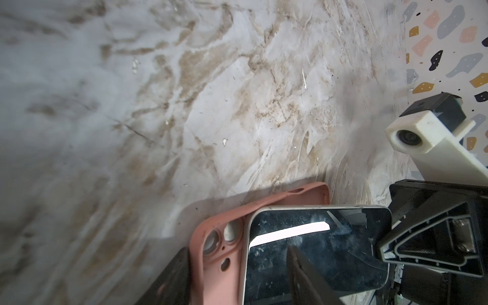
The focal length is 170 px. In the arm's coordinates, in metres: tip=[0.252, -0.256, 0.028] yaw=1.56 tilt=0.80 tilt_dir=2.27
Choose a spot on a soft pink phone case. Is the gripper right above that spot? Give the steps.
Soft pink phone case: at (211, 285)
Where the gripper would land: (223, 249)
Error right in the picture ≈ -0.009 m
Error up in the picture ≈ -0.018 m
Picture right, in the arm's axes = (cos(yaw), sin(yaw)) = (cos(1.56), sin(1.56)) = (0.011, 1.000)
Picture up, in the arm's axes = (-sin(yaw), cos(yaw)) = (-1.000, 0.011)
Move = error right · picture right + error up · picture up = -0.009 · (0.011, 1.000) + (-0.018) · (-1.000, 0.011) = (0.018, -0.009) m
Goal = tip + move = (0.252, -0.256) + (0.018, -0.009) = (0.270, -0.265) m
Distance to move = √(0.018² + (-0.009)²) = 0.02012 m
Lined up (within 0.02 m)? 0.02012 ≥ 0.02, so no
